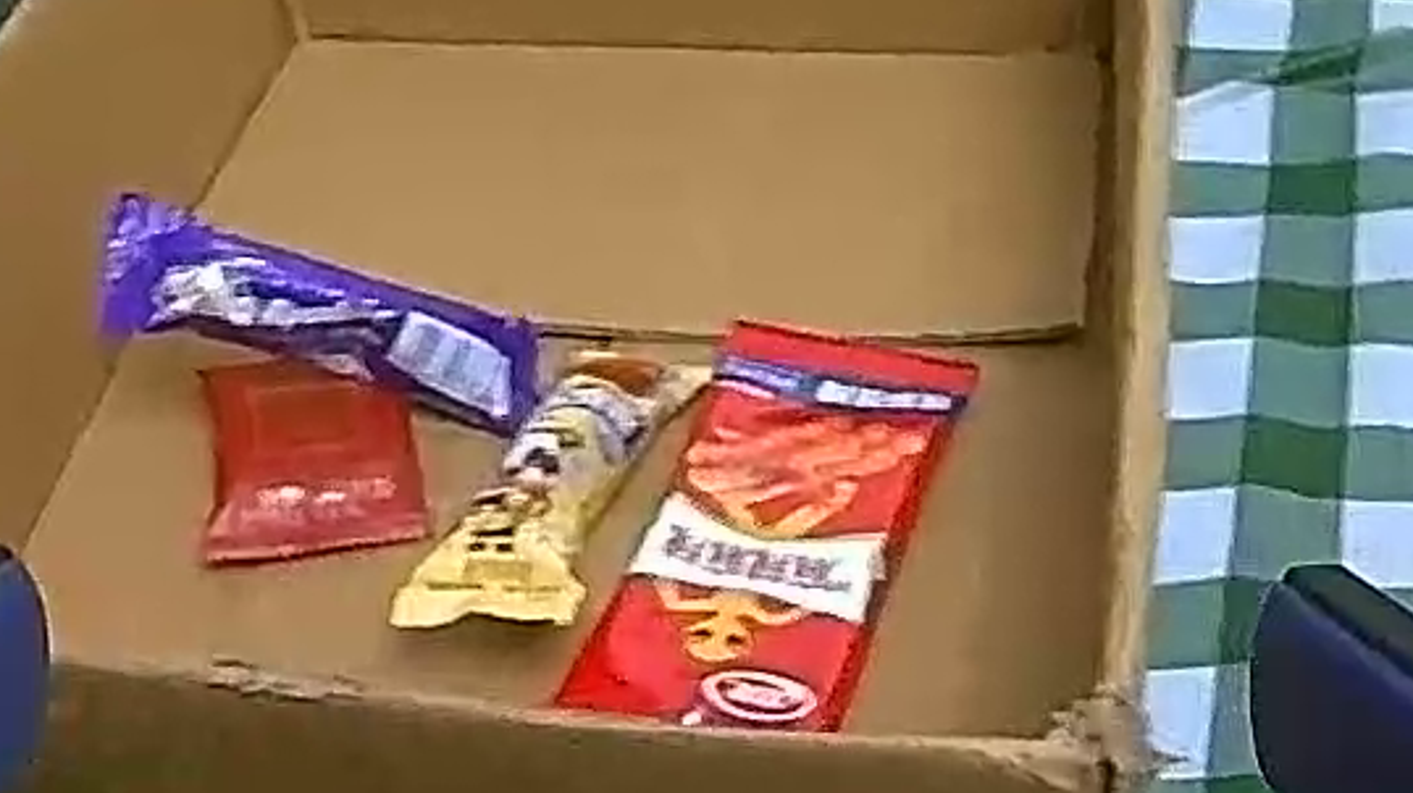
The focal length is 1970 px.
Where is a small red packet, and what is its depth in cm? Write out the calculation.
Location: (298, 458)
Endpoints: (211, 464), (424, 464)
Apparent size = 424 - 211 = 213 px
Physical size ~ 5.3 cm
Distance = focal length * physical size / apparent size = 1970 * 5.3 / 213 = 49.0 cm
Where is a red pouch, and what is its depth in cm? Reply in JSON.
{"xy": [791, 523], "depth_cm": 43.1}
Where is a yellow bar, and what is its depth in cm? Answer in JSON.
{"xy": [542, 497], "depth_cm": 41.7}
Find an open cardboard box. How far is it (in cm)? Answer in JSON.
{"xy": [1133, 195], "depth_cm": 38.0}
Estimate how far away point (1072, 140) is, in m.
0.55
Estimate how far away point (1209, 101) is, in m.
0.60
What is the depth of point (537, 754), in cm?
29.2
